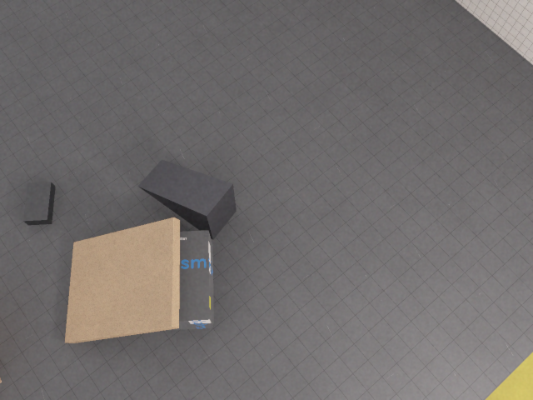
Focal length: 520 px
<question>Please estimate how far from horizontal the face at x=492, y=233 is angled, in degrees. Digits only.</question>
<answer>0</answer>
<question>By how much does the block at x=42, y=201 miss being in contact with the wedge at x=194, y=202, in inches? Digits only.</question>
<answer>4.4</answer>
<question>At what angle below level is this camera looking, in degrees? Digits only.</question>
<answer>68</answer>
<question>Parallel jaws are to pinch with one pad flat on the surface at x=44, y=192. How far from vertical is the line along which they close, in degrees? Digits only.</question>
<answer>0</answer>
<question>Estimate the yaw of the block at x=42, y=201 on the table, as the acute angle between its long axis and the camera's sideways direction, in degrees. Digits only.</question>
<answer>86</answer>
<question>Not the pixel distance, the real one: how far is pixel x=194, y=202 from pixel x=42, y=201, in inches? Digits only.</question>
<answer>8.4</answer>
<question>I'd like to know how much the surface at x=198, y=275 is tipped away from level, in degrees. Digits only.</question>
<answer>0</answer>
